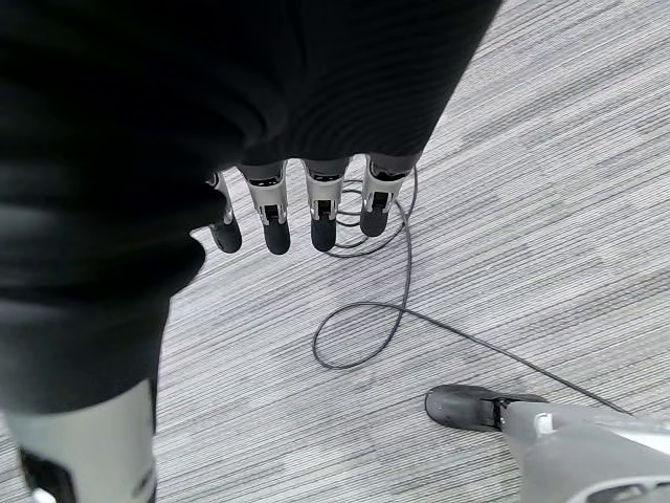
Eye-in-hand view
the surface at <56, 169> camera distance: 8.6 centimeters
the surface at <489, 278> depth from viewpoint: 61.1 centimeters
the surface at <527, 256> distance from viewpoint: 59.7 centimeters
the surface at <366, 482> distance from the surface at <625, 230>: 64.2 centimeters
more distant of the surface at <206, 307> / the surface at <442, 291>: the surface at <206, 307>
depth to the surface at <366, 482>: 63.6 centimeters
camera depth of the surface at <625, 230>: 55.3 centimeters
